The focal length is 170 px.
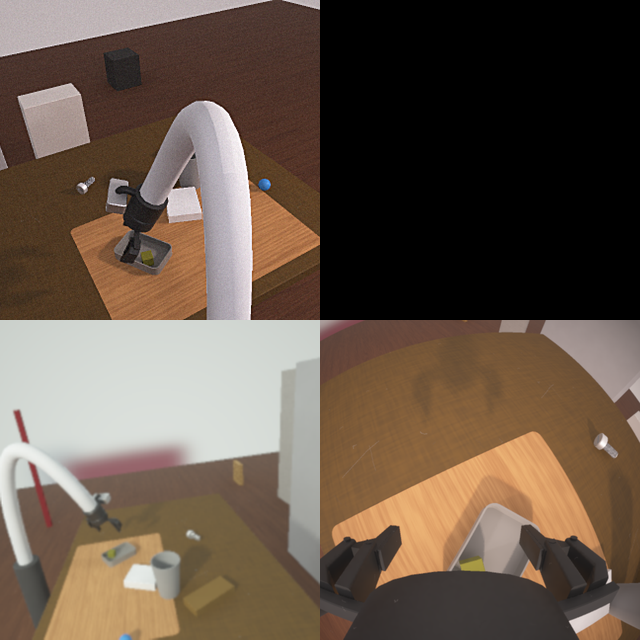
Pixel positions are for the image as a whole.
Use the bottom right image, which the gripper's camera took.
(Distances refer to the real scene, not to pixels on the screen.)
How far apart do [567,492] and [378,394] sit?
1.137 ft

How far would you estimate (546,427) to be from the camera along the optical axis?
27.0 centimetres

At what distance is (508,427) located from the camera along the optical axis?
25.4 centimetres

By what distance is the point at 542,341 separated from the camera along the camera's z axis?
399mm

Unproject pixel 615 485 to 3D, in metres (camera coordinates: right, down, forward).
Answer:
(0.267, 0.011, 0.267)

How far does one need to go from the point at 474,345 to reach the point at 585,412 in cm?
29.3

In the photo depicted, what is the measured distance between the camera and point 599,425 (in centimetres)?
30.9

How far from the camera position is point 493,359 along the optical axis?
310mm

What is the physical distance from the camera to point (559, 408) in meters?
0.295

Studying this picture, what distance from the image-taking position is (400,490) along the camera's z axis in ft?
0.646

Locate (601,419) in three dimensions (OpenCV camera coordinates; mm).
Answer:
(287, -139, 319)

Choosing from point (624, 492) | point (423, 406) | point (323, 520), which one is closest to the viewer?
point (323, 520)

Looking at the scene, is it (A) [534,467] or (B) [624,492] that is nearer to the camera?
(A) [534,467]

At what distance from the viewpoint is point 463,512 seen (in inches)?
7.99

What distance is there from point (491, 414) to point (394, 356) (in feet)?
0.849

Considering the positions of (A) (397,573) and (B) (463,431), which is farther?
(B) (463,431)

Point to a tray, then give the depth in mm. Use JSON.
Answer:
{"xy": [495, 541], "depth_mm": 196}

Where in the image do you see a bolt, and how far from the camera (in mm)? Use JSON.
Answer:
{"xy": [604, 444], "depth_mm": 259}

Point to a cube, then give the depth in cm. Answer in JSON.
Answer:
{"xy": [472, 564], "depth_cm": 16.2}

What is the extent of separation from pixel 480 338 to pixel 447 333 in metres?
2.292
